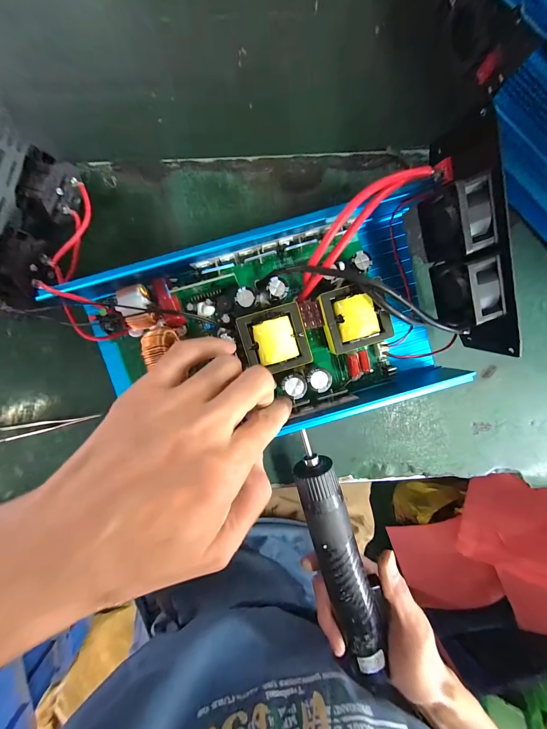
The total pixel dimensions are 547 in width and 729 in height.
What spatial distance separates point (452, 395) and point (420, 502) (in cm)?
83.5

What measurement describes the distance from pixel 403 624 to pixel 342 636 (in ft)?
0.17

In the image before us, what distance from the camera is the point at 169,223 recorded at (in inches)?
8.47

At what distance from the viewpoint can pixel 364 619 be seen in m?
0.21

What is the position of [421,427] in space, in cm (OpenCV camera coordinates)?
(13.5, 5.8, 24.4)

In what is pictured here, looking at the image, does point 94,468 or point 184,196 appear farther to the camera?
point 184,196

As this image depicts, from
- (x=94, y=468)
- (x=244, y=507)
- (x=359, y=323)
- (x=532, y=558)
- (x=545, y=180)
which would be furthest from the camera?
(x=532, y=558)

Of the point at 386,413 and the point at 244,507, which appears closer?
the point at 244,507

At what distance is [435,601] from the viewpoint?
84.6 cm

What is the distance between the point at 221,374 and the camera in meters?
0.15

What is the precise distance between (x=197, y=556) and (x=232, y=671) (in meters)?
0.20

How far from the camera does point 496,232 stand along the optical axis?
0.15m

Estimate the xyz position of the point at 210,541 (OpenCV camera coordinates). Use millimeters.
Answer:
(-29, 81, 122)

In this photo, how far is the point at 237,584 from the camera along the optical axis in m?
0.31

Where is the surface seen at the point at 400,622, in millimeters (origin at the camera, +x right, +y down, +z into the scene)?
(102, 207, 214)

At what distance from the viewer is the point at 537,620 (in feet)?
2.39

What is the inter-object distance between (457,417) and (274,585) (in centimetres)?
28.0

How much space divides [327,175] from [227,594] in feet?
1.42

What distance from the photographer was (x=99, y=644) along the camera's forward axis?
0.76 metres

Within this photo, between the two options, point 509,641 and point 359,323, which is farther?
point 509,641

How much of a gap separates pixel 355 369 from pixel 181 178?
203mm

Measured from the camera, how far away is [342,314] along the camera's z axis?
0.599 ft

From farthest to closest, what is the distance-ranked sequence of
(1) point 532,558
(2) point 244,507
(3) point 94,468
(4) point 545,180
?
(1) point 532,558 > (4) point 545,180 > (2) point 244,507 > (3) point 94,468
